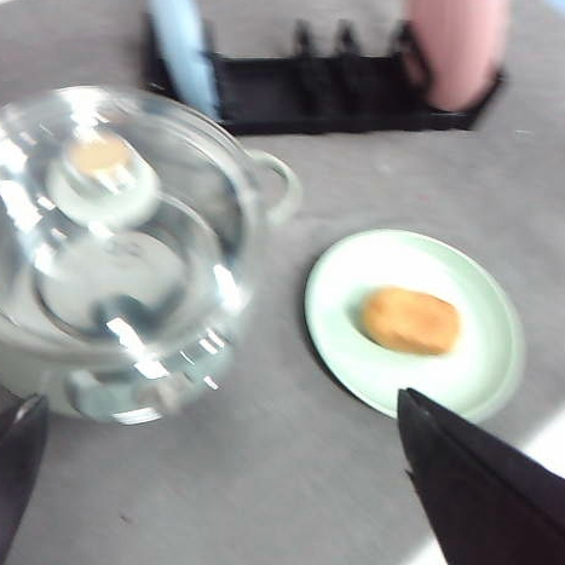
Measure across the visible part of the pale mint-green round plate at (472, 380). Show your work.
Real size ≈ 21.7 cm
Opposite edges: (306, 318), (520, 331)
Apparent size = √((520 − 306)² + (331 − 318)²) = 214 px
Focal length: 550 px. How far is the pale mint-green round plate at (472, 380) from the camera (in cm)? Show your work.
Distance from the camera = focal length × real size ÷ apparent size = 550 × 21.7 ÷ 214 = 55.8 cm
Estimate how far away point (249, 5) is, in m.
0.79
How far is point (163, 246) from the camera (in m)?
0.53
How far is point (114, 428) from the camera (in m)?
0.46
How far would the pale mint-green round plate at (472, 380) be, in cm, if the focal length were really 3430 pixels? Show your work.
Distance from the camera = focal length × real size ÷ apparent size = 3430 × 21.7 ÷ 214 = 347.8 cm
